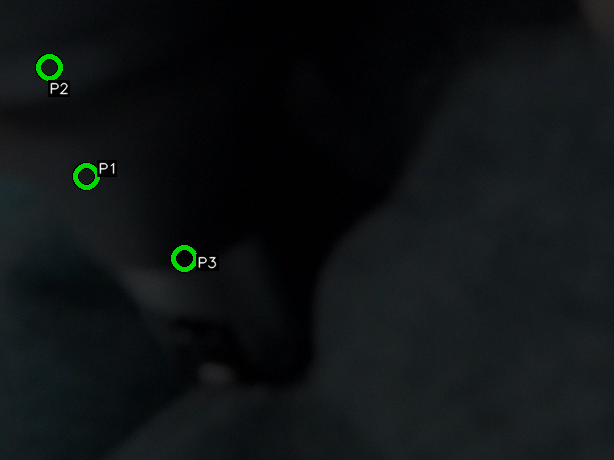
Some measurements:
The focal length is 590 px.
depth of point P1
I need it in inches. approx. 2.4 inches
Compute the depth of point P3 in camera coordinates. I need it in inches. approx. 2.7 inches
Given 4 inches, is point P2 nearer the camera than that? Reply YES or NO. YES
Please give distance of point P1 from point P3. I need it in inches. approx. 0.6 inches
